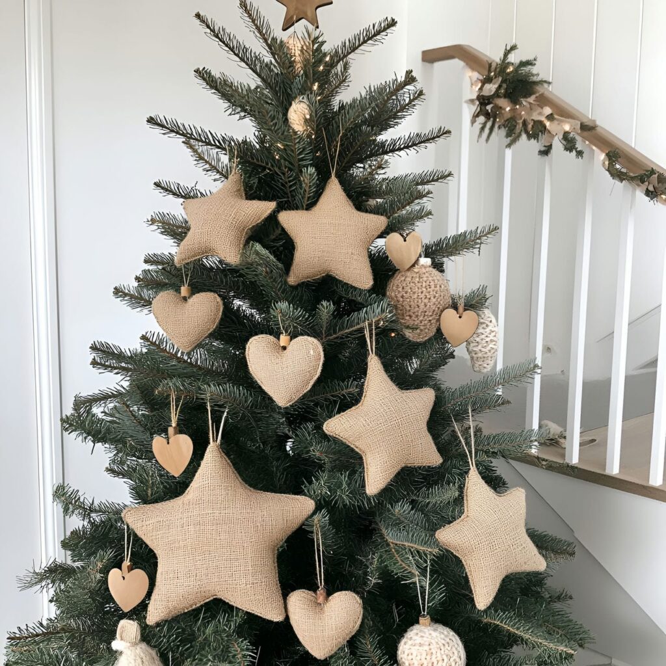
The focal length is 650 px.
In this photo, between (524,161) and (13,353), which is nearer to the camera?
(13,353)

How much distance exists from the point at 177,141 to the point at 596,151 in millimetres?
941

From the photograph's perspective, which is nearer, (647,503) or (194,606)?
(194,606)

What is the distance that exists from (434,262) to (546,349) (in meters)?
1.49

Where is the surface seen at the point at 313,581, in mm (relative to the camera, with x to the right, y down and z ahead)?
(-25, 329, 855)

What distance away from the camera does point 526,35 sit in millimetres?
2225

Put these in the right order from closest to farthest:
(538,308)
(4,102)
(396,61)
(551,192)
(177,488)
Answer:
(177,488)
(4,102)
(538,308)
(396,61)
(551,192)

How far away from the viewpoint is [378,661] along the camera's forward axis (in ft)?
2.37

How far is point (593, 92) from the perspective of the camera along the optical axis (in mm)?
2213

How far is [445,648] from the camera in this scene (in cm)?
70

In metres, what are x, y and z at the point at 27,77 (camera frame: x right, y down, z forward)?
(-0.59, -0.49, 1.25)

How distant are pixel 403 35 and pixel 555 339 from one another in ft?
3.72

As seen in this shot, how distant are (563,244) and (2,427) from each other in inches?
72.9

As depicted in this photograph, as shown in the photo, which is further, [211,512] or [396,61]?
[396,61]

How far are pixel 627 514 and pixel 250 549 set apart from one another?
3.23ft

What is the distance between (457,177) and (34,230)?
119cm

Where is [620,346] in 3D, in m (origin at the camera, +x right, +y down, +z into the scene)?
(0.62, 0.03, 1.38)

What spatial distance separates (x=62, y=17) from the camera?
4.21 ft

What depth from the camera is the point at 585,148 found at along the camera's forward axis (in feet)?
4.75

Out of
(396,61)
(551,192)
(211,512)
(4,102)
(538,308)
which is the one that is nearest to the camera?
(211,512)

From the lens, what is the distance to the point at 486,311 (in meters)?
0.91

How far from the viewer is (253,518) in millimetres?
692

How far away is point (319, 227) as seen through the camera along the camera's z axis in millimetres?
759
